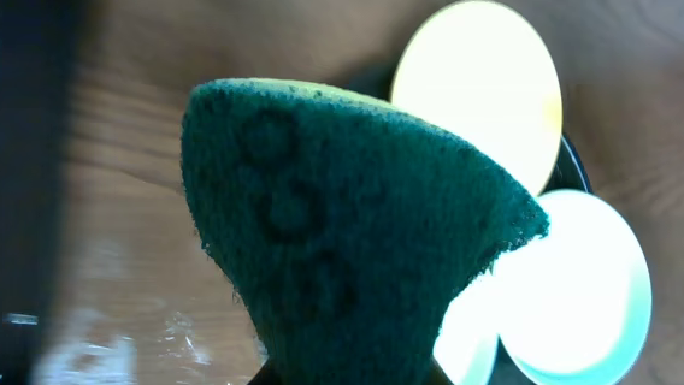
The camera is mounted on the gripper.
**Give me the depth of the sponge @ x=338, y=234.**
The sponge @ x=338, y=234 sits about 5.9 centimetres away.

**what depth is pixel x=41, y=312 at**
It's about 22.4 centimetres away.

**How far into the scene is pixel x=88, y=132, counting from the camera?**
That's 23.9 centimetres.

**Is pixel x=595, y=98 or pixel x=418, y=82 the nearer one?**
Pixel x=418, y=82 is in front.

